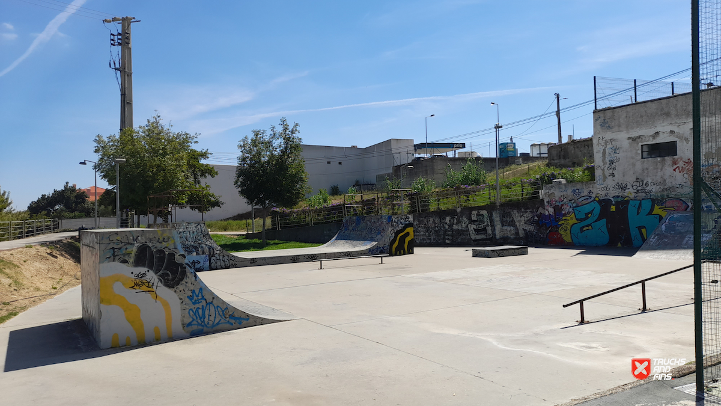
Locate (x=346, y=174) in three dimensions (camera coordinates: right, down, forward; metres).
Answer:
(-1.80, -3.59, 59.44)

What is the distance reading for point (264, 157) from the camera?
2784 cm

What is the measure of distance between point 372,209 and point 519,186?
9292 mm

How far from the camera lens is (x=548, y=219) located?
2306 centimetres

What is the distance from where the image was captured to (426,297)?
9719 millimetres

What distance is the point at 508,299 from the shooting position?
9195 mm

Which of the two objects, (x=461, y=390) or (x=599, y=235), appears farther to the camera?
(x=599, y=235)

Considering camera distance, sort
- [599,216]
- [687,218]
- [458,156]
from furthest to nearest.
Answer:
[458,156] → [599,216] → [687,218]

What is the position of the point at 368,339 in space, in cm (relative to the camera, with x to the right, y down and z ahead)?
(11, 190, 650)

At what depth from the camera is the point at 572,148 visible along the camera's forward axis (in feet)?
117

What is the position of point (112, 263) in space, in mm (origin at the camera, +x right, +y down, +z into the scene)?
(-3417, 835, 6422)

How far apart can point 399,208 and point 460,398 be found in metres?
26.3

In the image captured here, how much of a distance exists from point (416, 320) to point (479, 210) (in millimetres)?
18947

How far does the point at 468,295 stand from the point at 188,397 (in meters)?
6.56

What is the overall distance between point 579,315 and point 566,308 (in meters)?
0.58

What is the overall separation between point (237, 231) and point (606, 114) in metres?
35.5

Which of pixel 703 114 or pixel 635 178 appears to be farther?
pixel 635 178

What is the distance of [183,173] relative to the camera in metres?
29.6

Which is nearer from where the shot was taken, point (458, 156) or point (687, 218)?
point (687, 218)

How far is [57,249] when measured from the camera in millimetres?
20500

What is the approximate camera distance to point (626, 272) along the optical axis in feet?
40.6

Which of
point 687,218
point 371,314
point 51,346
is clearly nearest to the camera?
point 51,346

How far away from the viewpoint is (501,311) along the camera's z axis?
807 cm
